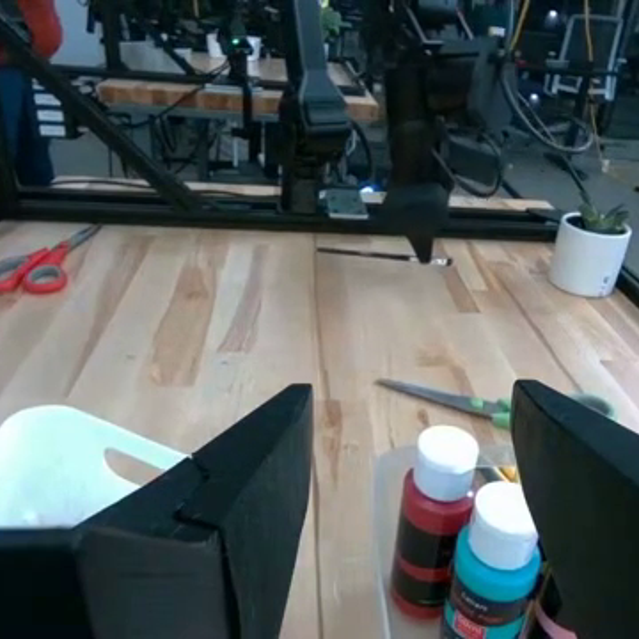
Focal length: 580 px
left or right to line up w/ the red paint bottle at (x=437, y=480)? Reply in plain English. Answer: The side of the gripper that the red paint bottle at (x=437, y=480) is on is the right.
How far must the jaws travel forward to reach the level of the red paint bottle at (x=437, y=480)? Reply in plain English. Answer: Along the gripper's pointing direction, the red paint bottle at (x=437, y=480) lies ahead of the fingertips by 10.7 centimetres.
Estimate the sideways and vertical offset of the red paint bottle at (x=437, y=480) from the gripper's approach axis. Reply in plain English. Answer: To line the gripper up with the red paint bottle at (x=437, y=480) in its own frame, it should move 1.7 centimetres right and 9.4 centimetres down.
